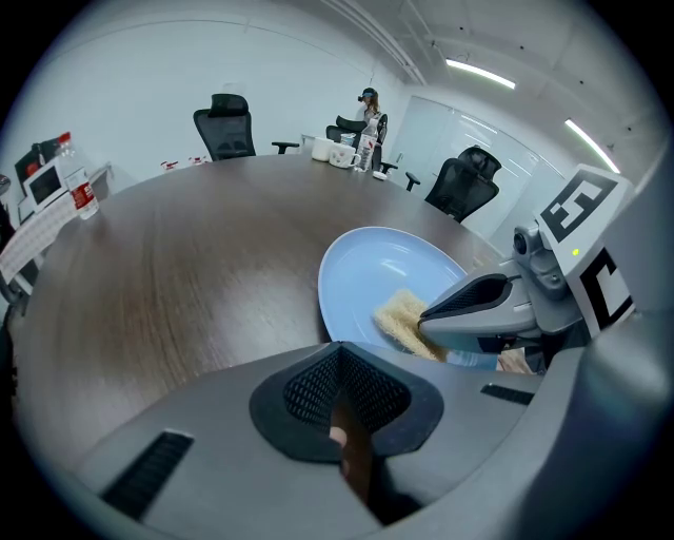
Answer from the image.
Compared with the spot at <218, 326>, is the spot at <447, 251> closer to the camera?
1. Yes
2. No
2. No
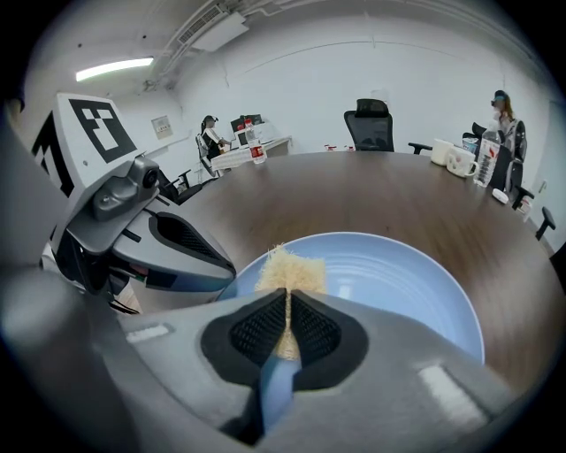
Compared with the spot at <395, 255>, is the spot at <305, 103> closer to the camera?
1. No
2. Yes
1. No
